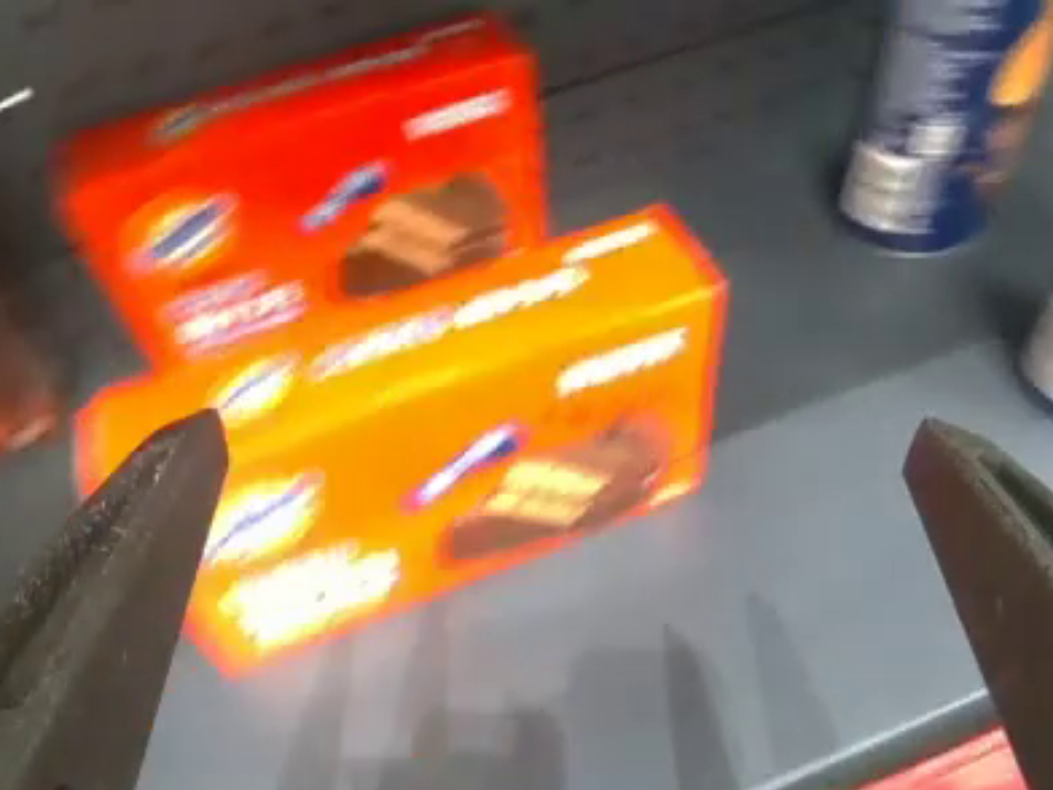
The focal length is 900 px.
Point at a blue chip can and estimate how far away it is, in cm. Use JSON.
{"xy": [971, 49], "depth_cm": 31.2}
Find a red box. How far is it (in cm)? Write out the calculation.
Pixel: (267, 202)
Opposite edges: (91, 260), (538, 125)
Size in pixels = sqrt((538 - 91)^2 + (260 - 125)^2) = 467 px
True size ≈ 17.8 cm
Depth = focal length * true size / size in pixels = 900 * 17.8 / 467 = 34.3 cm
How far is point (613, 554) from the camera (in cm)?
31.5
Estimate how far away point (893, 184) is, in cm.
36.3
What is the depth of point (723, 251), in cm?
40.4
